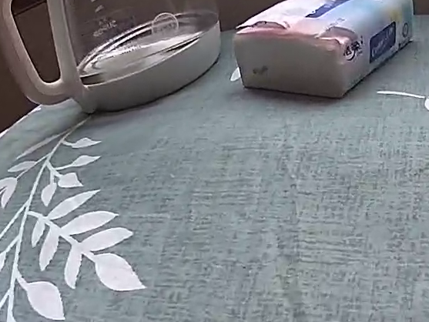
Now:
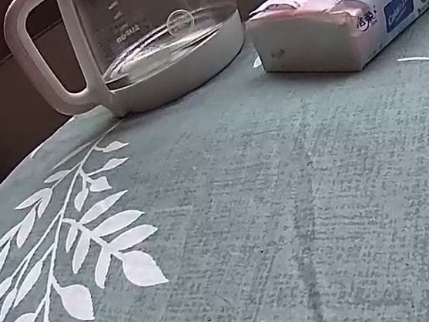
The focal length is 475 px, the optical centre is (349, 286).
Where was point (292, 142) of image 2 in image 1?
[275, 162]
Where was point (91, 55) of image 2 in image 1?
[70, 45]
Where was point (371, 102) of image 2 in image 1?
[353, 131]
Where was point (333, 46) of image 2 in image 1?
[317, 71]
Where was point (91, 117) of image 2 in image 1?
[59, 109]
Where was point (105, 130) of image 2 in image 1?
[74, 125]
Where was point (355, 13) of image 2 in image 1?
[343, 41]
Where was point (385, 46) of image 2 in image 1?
[365, 76]
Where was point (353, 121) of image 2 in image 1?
[336, 148]
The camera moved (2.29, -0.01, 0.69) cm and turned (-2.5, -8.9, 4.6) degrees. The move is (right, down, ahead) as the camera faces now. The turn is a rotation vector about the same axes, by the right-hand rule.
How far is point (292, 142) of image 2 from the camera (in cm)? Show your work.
Same point in image 1: (275, 162)
Lens distortion: too large to triangulate
Depth by eye ≈ 24.3 cm
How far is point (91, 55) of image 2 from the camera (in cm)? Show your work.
Same point in image 1: (70, 45)
Lens distortion: too large to triangulate
Depth by eye ≈ 33.7 cm
